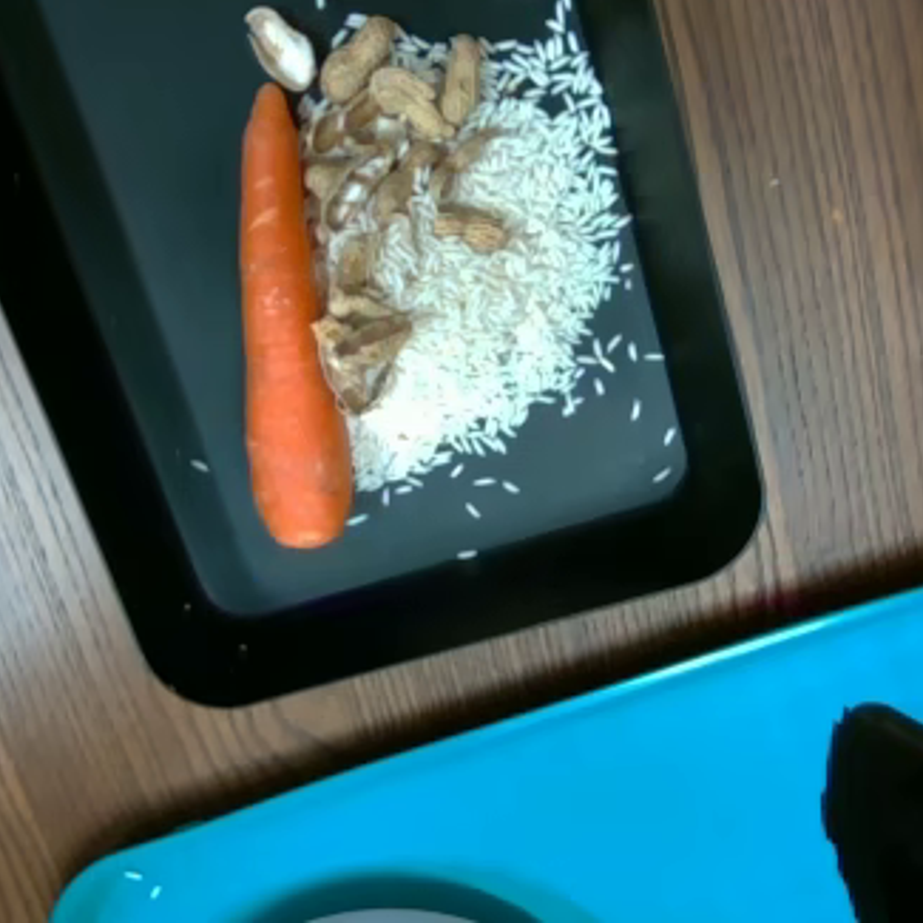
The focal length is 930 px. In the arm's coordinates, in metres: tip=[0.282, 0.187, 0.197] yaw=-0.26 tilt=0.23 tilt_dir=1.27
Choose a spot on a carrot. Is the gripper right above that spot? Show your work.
Carrot: pixel (296, 441)
Spot straight below the gripper: (385, 394)
Offset right in the picture: about -0.025 m
Offset up in the picture: about -0.014 m
Picture right, in the arm's axes = (cos(yaw), sin(yaw)) = (cos(-0.26), sin(-0.26)) = (0.966, -0.257)
Picture up, in the arm's axes = (-sin(yaw), cos(yaw)) = (0.257, 0.966)
Move = offset right * picture right + offset up * picture up = -0.025 * (0.966, -0.257) + (-0.014) * (0.257, 0.966) = (-0.028, -0.007) m
Goal = tip + move = (0.282, 0.187) + (-0.028, -0.007) = (0.254, 0.180) m
Distance to move = sqrt((-0.028)^2 + (-0.007)^2) = 0.029 m
Lined up (within 0.02 m)? 0.029 >= 0.02, so no
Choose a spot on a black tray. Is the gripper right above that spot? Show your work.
Black tray: pixel (63, 4)
Spot straight below the gripper: (385, 394)
Offset right in the picture: about -0.094 m
Offset up in the picture: about 0.109 m
Picture right, in the arm's axes = (cos(yaw), sin(yaw)) = (cos(-0.26), sin(-0.26)) = (0.966, -0.257)
Picture up, in the arm's axes = (-sin(yaw), cos(yaw)) = (0.257, 0.966)
Move = offset right * picture right + offset up * picture up = -0.094 * (0.966, -0.257) + 0.109 * (0.257, 0.966) = (-0.063, 0.129) m
Goal = tip + move = (0.282, 0.187) + (-0.063, 0.129) = (0.219, 0.316) m
Distance to move = sqrt((-0.063)^2 + 0.129^2) = 0.144 m
Lined up (within 0.02 m)? 0.144 >= 0.02, so no
